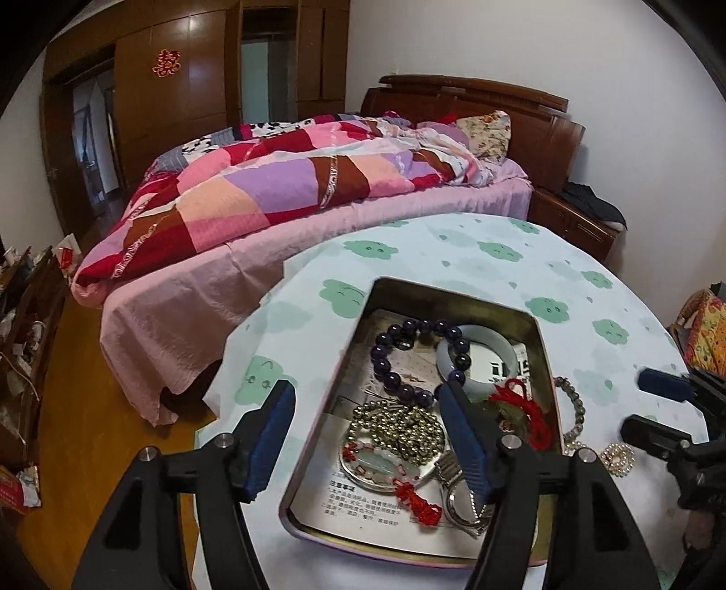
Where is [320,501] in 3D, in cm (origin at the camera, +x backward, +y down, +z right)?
(-13.0, 10.6, -2.6)

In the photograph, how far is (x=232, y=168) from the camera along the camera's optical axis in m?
0.728

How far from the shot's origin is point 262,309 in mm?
273

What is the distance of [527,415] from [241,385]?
211 millimetres

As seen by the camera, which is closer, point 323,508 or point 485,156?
point 323,508

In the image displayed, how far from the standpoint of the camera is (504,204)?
112.5 centimetres

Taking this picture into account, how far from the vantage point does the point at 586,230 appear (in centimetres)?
102.3

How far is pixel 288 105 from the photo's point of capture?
94.44 inches

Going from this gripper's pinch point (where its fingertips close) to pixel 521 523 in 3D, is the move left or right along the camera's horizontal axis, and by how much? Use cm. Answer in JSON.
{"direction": "right", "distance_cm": 3.6}

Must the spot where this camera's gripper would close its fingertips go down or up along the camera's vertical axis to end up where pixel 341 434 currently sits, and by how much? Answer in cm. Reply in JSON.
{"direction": "down", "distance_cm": 4.3}

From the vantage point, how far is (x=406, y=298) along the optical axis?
24.0 cm

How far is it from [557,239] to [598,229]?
995 millimetres

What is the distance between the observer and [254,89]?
8.213 feet

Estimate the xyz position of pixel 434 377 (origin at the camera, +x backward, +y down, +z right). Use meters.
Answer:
(-0.211, 0.051, 0.053)

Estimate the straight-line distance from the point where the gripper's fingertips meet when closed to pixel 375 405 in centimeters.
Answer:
5.7

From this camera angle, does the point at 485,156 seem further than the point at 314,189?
Yes

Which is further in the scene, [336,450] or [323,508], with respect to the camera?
[336,450]

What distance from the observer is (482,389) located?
18.5 centimetres

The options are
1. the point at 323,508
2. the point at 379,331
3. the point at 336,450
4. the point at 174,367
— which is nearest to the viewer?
the point at 323,508

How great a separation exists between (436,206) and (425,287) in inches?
31.60

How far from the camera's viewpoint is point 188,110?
1.775 m

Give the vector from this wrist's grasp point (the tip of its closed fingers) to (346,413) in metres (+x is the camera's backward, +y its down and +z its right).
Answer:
(-0.050, 0.033, -0.013)

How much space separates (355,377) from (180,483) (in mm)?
154

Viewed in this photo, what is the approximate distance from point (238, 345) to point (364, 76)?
10.840 feet

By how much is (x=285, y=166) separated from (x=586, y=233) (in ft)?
4.499

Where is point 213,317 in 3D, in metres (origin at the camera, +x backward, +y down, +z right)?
(-0.639, 0.012, -0.388)

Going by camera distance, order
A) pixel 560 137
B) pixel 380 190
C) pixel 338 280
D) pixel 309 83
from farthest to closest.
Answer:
pixel 309 83 > pixel 560 137 > pixel 380 190 > pixel 338 280
